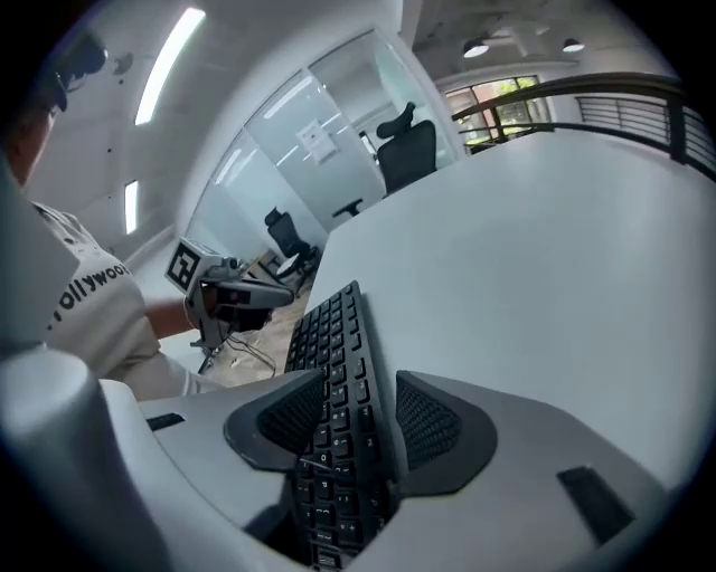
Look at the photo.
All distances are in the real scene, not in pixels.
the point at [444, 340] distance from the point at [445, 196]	32.6 cm
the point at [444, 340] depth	13.1 cm
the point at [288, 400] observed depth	7.2 cm
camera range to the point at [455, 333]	12.9 cm
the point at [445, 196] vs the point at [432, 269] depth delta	12.3 cm
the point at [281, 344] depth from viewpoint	154.4 cm
